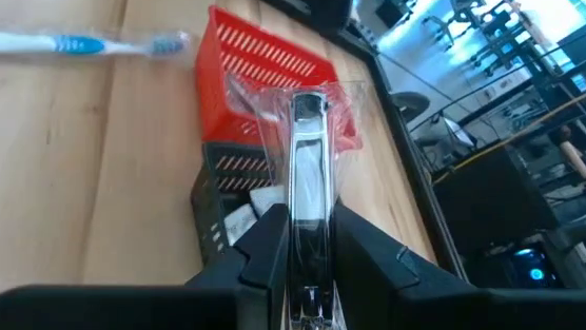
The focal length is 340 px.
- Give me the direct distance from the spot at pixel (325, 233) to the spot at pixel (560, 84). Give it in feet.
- Approx. 10.2 feet
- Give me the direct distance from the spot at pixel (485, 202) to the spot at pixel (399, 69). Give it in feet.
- Approx. 5.8 feet
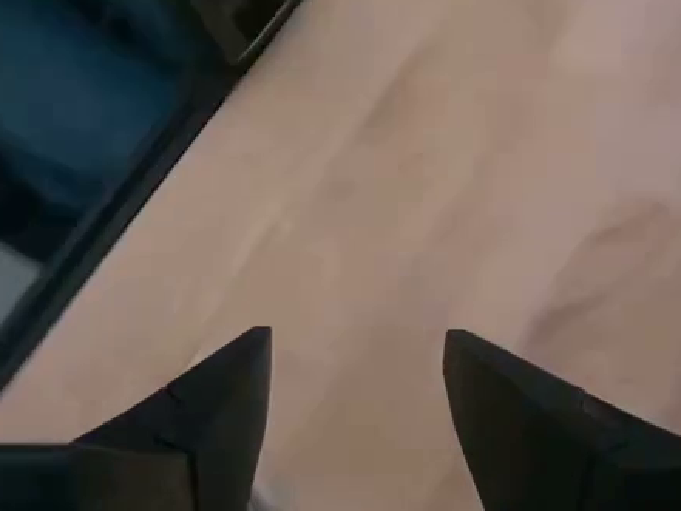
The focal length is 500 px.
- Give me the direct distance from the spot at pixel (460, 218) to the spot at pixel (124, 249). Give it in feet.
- Approx. 0.4 feet
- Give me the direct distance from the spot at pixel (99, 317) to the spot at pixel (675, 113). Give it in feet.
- Approx. 0.7 feet
